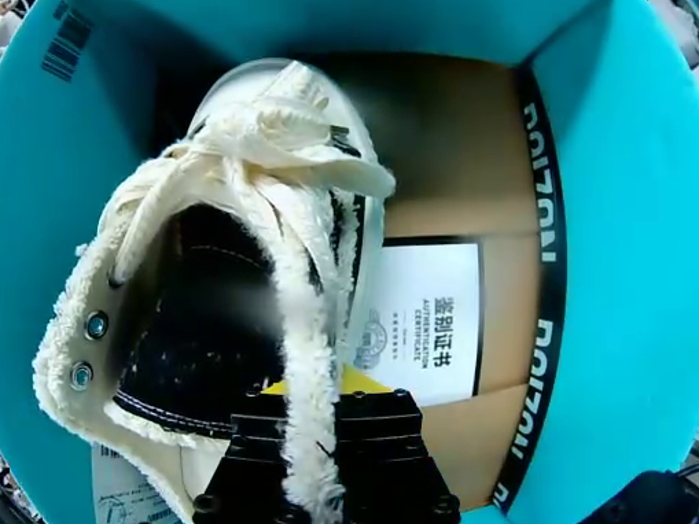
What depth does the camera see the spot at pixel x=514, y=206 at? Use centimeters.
17.7 cm.
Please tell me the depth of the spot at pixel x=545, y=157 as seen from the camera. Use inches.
6.2 in.
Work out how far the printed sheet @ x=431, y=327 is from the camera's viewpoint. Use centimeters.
17.9 cm.
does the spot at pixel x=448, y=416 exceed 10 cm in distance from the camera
Yes.
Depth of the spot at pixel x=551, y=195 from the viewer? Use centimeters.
15.6 cm.
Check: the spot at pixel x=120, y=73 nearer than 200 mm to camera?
Yes.
